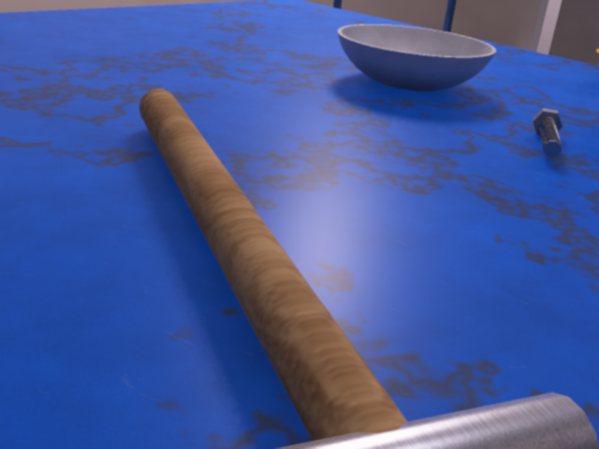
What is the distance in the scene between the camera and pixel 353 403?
7.03 inches

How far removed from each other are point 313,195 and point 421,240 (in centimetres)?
6.9

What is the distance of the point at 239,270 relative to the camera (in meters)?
0.247

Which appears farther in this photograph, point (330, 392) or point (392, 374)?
point (392, 374)

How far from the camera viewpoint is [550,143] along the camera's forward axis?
1.480 ft

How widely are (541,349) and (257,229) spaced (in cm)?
11.6

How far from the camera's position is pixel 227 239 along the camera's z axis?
0.265m

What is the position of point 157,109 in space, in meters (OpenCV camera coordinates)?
(-0.084, -0.068, 0.401)

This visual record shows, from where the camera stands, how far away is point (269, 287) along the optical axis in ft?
0.755

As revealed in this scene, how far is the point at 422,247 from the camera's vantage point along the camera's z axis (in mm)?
322

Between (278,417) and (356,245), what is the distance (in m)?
0.125

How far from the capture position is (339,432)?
0.174 meters

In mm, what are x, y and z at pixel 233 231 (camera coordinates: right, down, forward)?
(-26, 3, 266)

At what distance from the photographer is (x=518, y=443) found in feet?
0.561

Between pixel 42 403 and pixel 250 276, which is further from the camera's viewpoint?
pixel 250 276

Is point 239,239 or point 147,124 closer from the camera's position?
point 239,239

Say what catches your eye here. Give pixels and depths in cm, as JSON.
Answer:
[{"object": "bolt", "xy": [548, 131], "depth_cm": 47.1}]
